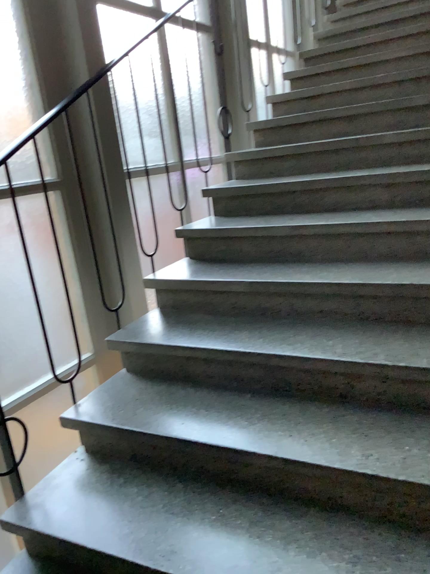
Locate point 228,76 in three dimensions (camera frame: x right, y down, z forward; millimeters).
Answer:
(85, -1199, 2785)

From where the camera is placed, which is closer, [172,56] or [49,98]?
[49,98]

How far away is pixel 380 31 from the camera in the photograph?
3.28 meters

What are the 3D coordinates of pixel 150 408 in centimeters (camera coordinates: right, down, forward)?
(-22, 44, 163)

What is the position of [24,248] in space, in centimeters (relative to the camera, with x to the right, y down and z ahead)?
(-72, -12, 181)

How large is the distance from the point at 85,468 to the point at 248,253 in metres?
1.15

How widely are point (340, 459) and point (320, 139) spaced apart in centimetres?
196

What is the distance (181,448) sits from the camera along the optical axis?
4.84 feet

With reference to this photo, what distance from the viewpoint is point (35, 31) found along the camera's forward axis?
2.03m

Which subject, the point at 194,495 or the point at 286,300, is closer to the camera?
the point at 194,495

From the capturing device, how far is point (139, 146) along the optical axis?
2.24 m

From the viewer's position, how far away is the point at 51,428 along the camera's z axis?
216cm

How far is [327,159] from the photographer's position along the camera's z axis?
2.54 m

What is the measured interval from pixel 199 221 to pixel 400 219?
105cm

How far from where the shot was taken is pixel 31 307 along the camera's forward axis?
2.06 metres

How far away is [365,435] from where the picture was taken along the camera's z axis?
1.33 metres

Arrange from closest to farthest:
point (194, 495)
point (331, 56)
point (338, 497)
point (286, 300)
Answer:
point (338, 497), point (194, 495), point (286, 300), point (331, 56)

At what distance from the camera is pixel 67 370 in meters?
2.22

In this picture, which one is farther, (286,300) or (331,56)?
(331,56)

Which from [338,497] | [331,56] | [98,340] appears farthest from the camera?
[331,56]

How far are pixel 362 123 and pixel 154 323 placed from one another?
165cm

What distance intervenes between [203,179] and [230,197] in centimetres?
61

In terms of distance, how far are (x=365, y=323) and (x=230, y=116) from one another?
1646 millimetres
